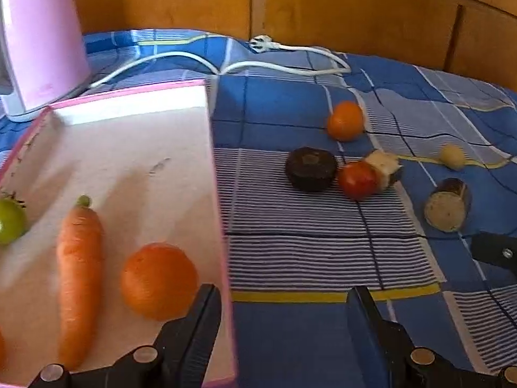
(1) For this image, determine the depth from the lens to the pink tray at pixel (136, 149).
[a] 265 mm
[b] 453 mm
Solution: [a] 265 mm
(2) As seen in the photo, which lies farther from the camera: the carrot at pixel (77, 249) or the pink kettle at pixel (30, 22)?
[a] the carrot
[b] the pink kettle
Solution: [b] the pink kettle
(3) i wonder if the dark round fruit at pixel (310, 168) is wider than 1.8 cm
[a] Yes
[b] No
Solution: [a] Yes
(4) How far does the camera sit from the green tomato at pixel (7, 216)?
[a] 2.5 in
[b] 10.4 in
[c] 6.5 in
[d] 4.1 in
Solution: [c] 6.5 in
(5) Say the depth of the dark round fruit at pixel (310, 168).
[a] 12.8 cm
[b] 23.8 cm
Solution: [b] 23.8 cm
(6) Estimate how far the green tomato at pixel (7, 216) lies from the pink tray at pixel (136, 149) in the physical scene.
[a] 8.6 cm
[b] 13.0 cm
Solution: [b] 13.0 cm
